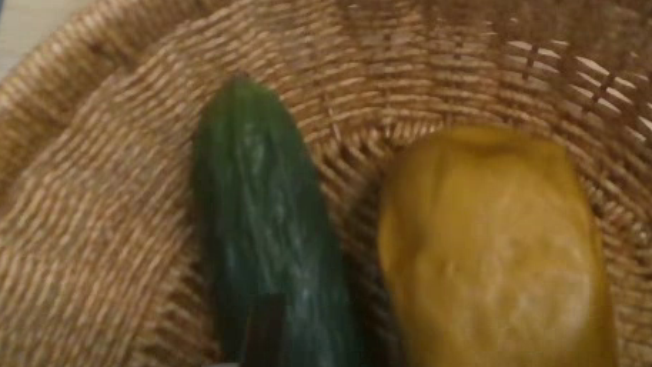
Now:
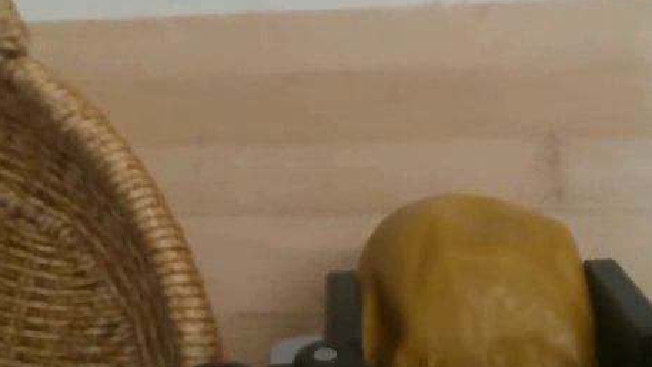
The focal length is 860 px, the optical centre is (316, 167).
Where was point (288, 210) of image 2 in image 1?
out of view
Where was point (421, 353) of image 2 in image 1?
moved
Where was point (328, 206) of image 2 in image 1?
out of view
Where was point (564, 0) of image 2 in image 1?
out of view
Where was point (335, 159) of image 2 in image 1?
out of view
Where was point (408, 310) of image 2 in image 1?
moved
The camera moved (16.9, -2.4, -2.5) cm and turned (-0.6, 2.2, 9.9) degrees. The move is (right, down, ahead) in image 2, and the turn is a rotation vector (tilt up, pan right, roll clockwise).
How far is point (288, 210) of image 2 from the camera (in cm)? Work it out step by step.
Match in image 1: out of view, so can't triangulate
Depth ≈ 29.3 cm
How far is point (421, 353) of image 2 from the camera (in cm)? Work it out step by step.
Match in image 1: it moved, so can't triangulate
Depth ≈ 15.7 cm
